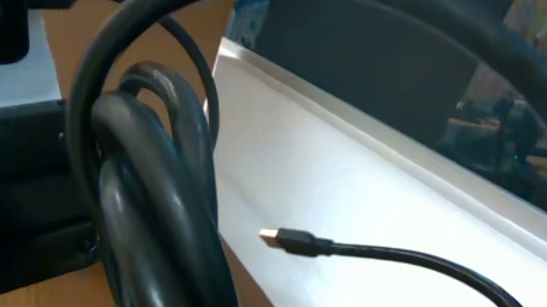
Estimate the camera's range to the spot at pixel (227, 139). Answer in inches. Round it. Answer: 41 in.
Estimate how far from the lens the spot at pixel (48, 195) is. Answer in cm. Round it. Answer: 17 cm.
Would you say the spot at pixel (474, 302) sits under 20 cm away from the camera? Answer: No.
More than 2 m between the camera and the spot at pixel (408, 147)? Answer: No.
